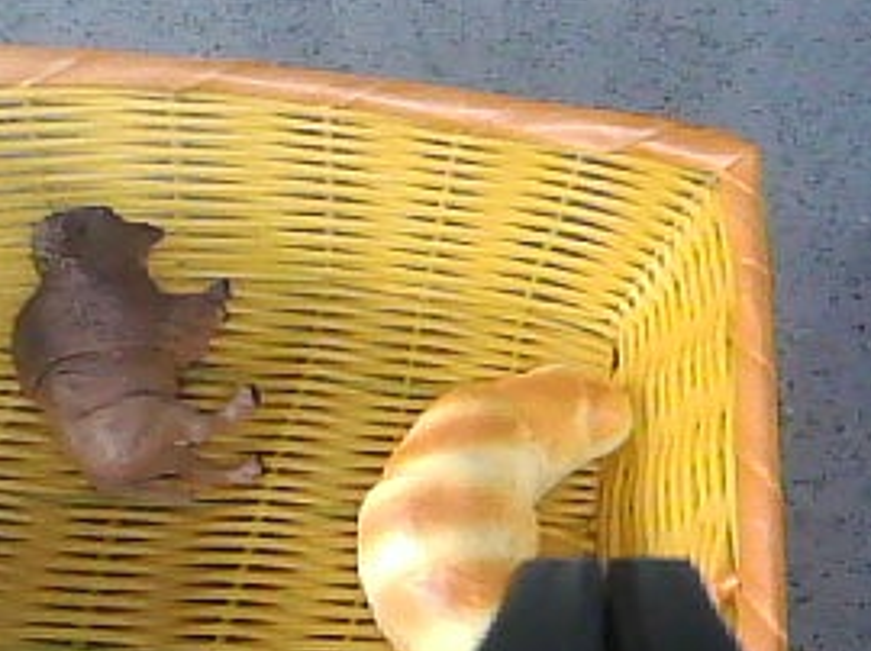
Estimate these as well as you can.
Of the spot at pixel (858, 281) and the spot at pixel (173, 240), the spot at pixel (858, 281) is lower.
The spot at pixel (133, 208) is three centimetres above the table.
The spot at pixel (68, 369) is three centimetres above the table.
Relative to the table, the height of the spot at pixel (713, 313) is five centimetres.
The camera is forty-two centimetres above the table.
